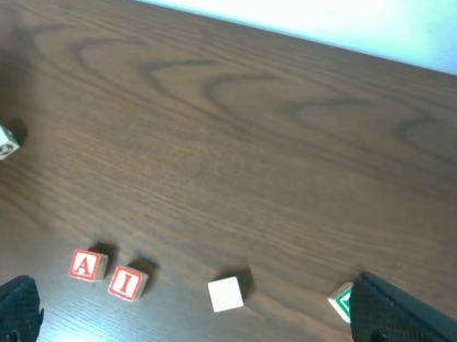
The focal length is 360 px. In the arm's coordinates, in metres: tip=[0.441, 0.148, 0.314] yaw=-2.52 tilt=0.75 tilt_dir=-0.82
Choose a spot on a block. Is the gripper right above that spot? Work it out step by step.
Block: pixel (226, 293)
Where the gripper would land: (224, 292)
Offset right in the picture ≈ 0.001 m
Offset up in the picture ≈ 0.000 m
Picture right, in the arm's axes = (cos(yaw), sin(yaw)) = (cos(-2.52), sin(-2.52)) = (-0.813, -0.582)
Picture up, in the arm's axes = (-sin(yaw), cos(yaw)) = (0.582, -0.813)
Move = offset right × picture right + offset up × picture up = 0.001 × (-0.813, -0.582) + 0.000 × (0.582, -0.813) = (-0.001, -0.001) m
Target = tip + move = (0.441, 0.148) + (-0.001, -0.001) = (0.440, 0.147) m
Distance to move = √((-0.001)² + (-0.001)²) = 0.001 m
Lined up (within 0.02 m)? 0.001 < 0.02, so yes
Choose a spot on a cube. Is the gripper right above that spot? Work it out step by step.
Cube: pixel (128, 283)
Where the gripper would land: (224, 292)
Offset right in the picture ≈ -0.103 m
Offset up in the picture ≈ 0.009 m
Picture right, in the arm's axes = (cos(yaw), sin(yaw)) = (cos(-2.52), sin(-2.52)) = (-0.813, -0.582)
Picture up, in the arm's axes = (-sin(yaw), cos(yaw)) = (0.582, -0.813)
Move = offset right × picture right + offset up × picture up = -0.103 × (-0.813, -0.582) + 0.009 × (0.582, -0.813) = (0.089, 0.053) m
Target = tip + move = (0.441, 0.148) + (0.089, 0.053) = (0.530, 0.201) m
Distance to move = √(0.089² + 0.053²) = 0.104 m
Lined up (within 0.02 m)? 0.104 ≥ 0.02, so no
